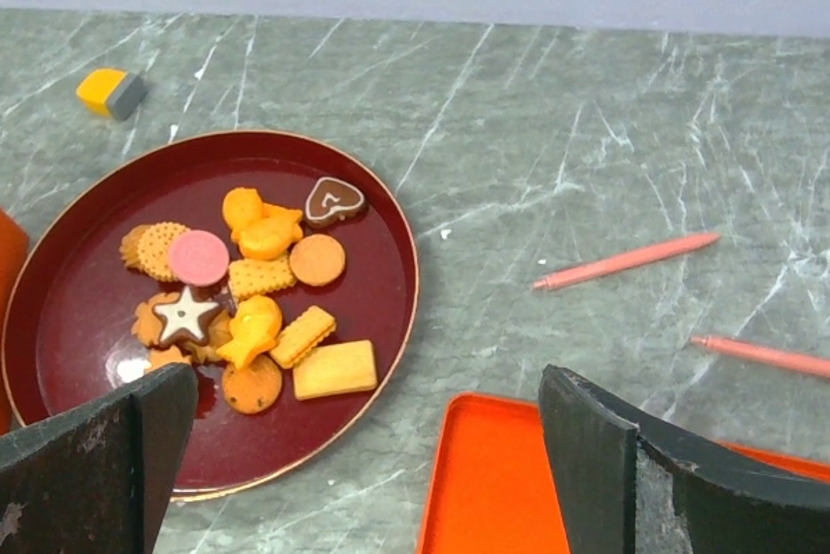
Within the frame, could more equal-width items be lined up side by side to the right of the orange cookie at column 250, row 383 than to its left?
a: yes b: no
a
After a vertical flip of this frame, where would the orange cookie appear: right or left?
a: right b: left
b
